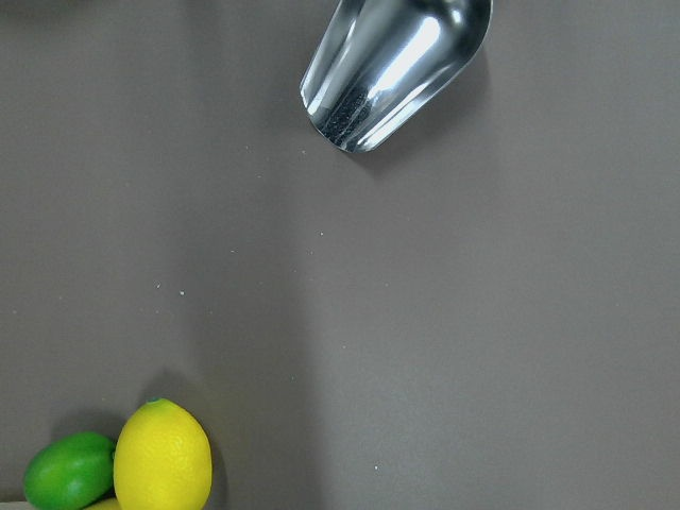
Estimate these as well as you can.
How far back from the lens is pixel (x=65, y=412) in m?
Depth: 0.397m.
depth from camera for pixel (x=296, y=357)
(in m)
The camera is 0.380m from pixel (x=296, y=357).
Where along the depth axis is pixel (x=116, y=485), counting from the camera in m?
Depth: 0.335m.
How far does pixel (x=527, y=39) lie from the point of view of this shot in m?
Depth: 0.359m.
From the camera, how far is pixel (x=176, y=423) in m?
Approximately 0.347m.
